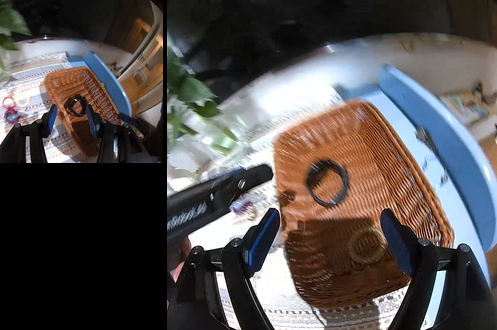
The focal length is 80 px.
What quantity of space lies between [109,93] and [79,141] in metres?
0.28

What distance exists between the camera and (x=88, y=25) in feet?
0.66

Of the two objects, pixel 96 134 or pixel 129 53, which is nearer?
pixel 96 134

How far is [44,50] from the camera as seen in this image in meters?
0.30

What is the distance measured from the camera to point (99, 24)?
214 millimetres

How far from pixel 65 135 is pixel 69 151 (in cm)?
6.0

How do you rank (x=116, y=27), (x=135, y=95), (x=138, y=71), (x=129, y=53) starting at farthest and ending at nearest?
(x=138, y=71), (x=135, y=95), (x=129, y=53), (x=116, y=27)

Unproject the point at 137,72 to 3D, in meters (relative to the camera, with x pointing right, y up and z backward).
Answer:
(2.085, 0.350, -2.308)

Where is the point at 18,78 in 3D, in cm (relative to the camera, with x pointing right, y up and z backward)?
(-24.4, 1.7, -23.1)

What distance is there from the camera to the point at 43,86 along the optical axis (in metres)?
0.26

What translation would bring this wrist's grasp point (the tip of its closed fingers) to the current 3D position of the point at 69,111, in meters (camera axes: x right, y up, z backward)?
(-0.022, -0.056, -0.112)

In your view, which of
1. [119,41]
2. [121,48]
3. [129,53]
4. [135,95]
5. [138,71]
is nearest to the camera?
[119,41]

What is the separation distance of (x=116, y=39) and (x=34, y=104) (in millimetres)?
465

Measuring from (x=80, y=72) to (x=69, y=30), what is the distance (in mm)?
169

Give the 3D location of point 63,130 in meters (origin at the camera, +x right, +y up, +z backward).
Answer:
(-0.052, -0.155, -0.206)

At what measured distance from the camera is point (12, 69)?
0.23 meters

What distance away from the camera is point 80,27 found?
196 millimetres

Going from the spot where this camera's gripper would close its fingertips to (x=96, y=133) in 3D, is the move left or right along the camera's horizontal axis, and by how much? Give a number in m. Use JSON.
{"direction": "right", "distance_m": 0.032}

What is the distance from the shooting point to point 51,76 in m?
0.23

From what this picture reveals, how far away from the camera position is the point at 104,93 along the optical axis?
0.933ft

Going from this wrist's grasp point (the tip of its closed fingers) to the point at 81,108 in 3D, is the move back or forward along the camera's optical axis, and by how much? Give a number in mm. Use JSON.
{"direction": "forward", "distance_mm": 126}

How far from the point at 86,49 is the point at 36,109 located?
0.42 metres

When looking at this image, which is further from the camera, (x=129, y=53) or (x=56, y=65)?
(x=129, y=53)

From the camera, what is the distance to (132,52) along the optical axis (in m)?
0.62

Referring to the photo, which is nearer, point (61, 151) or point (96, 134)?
point (96, 134)

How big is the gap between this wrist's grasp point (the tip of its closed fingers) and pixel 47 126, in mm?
65

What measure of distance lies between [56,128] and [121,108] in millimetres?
305
